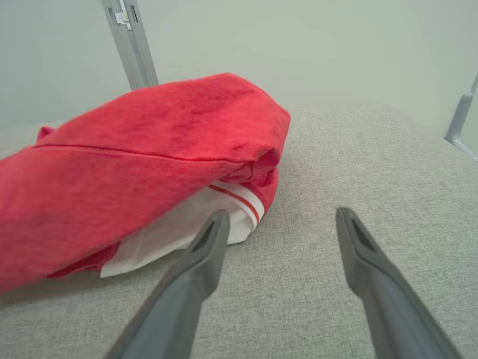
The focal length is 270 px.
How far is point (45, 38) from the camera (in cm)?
61.1
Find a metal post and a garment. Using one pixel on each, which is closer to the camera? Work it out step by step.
Metal post: pixel (128, 43), depth: about 64.9 cm
Garment: pixel (115, 179), depth: about 15.4 cm
Depths: 15.4 < 64.9
Answer: garment
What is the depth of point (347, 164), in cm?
30.1
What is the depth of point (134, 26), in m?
0.631
